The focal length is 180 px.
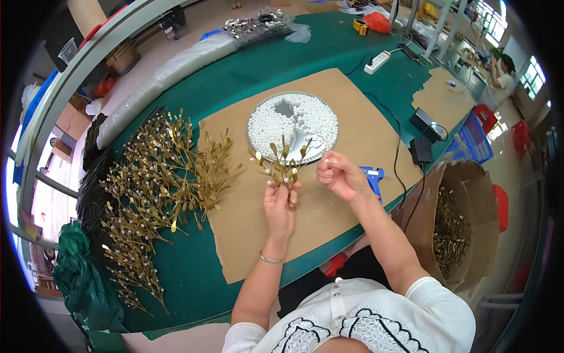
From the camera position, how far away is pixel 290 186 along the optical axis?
0.388 m

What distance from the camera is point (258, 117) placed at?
528 mm

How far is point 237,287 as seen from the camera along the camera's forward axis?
38.3 cm

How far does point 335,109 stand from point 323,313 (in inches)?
20.53

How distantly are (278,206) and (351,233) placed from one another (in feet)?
0.657

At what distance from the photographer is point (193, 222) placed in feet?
1.466

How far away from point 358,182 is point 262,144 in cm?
28.0

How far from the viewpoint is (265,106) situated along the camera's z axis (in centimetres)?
54.2

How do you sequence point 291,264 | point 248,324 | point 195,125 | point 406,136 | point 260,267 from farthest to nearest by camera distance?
point 195,125
point 406,136
point 291,264
point 260,267
point 248,324

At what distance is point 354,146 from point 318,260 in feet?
1.029

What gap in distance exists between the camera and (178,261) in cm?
40.8

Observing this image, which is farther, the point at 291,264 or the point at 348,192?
the point at 291,264

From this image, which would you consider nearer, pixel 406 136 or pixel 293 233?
pixel 293 233

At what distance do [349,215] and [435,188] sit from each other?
13.39 inches

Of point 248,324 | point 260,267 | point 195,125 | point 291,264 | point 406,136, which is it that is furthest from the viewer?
point 195,125

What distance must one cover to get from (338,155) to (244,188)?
0.823 ft

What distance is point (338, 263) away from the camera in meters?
0.675

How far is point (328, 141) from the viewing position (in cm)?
48.5

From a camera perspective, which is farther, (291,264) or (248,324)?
(291,264)

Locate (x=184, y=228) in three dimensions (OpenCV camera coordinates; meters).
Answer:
(-0.281, 0.155, 0.441)

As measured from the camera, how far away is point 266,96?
570 mm

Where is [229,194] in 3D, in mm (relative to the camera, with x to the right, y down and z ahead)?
(-142, 55, 461)

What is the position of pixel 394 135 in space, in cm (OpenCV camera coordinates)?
(34.8, -11.8, 48.4)
